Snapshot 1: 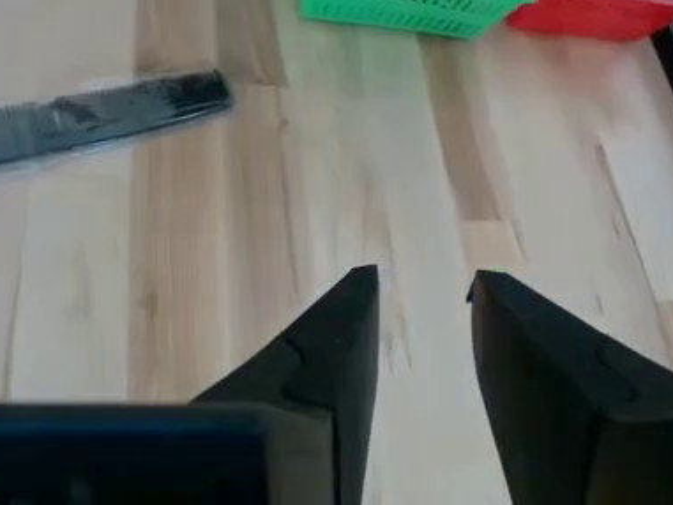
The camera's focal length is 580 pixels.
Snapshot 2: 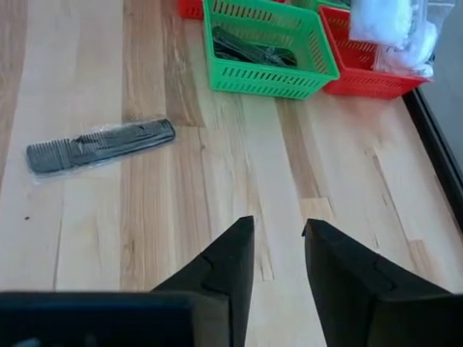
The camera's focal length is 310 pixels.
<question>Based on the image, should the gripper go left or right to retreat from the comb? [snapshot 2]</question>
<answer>Right.</answer>
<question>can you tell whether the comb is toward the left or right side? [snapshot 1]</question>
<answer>Left.</answer>
